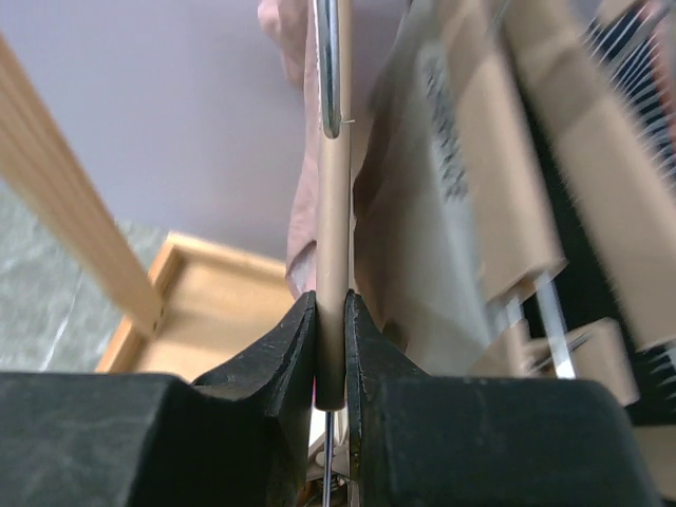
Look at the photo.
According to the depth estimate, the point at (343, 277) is 13.1 centimeters from the camera.
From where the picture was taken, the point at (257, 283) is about 62.2 centimeters away.
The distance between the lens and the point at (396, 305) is 23.9 centimeters.
